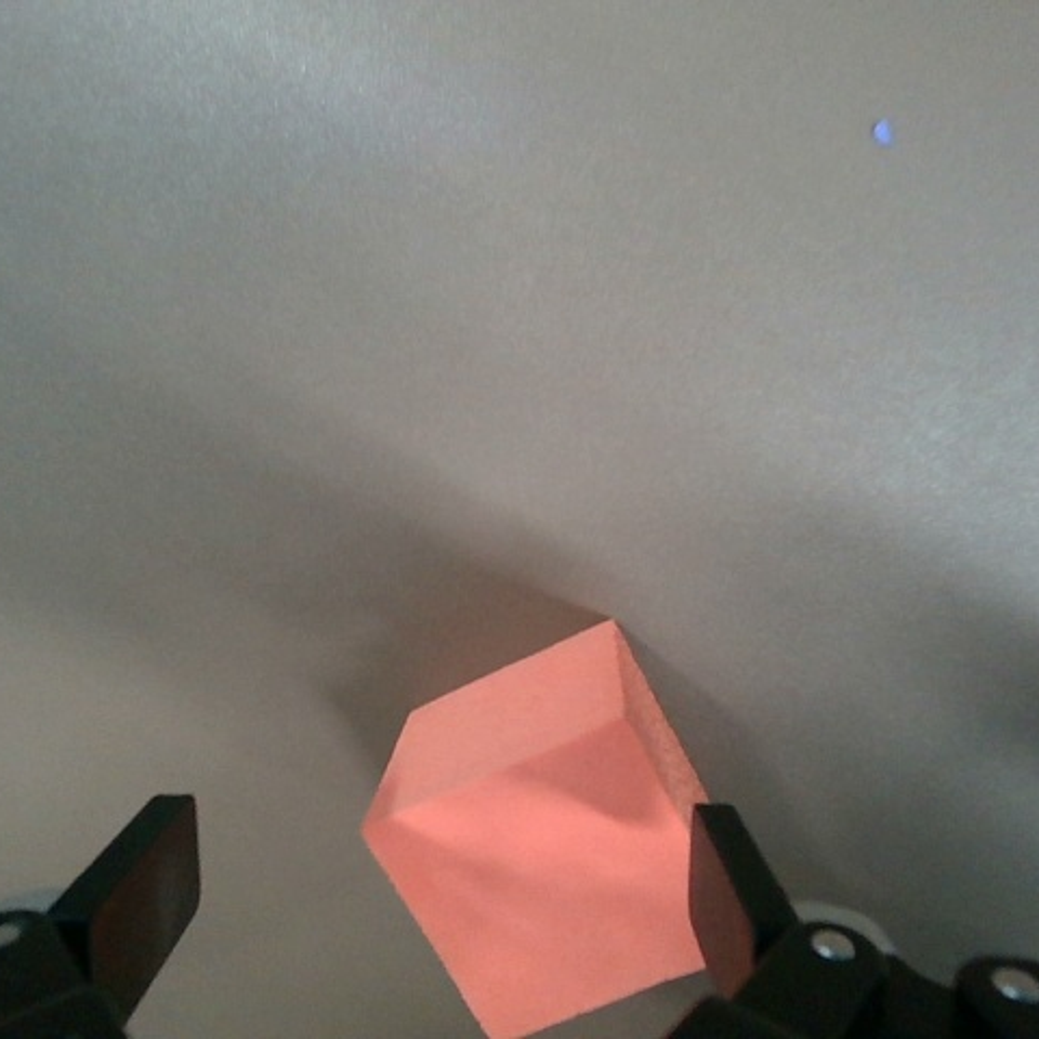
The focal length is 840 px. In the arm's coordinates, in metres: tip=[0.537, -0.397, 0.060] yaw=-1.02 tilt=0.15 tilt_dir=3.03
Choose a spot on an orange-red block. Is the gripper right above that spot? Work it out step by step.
Orange-red block: at (546, 856)
Going straight down, the gripper lands at: (450, 825)
Offset right in the picture ≈ 0.020 m
Offset up in the picture ≈ -0.006 m
Picture right, in the arm's axes = (cos(yaw), sin(yaw)) = (cos(-1.02), sin(-1.02)) = (0.523, -0.852)
Picture up, in the arm's axes = (-sin(yaw), cos(yaw)) = (0.852, 0.523)
Move = offset right × picture right + offset up × picture up = 0.020 × (0.523, -0.852) + (-0.006) × (0.852, 0.523) = (0.005, -0.020) m
Goal = tip + move = (0.537, -0.397) + (0.005, -0.020) = (0.542, -0.417) m
Distance to move = √(0.005² + (-0.020)²) = 0.021 m
Lined up (within 0.02 m)? 0.021 ≥ 0.02, so no
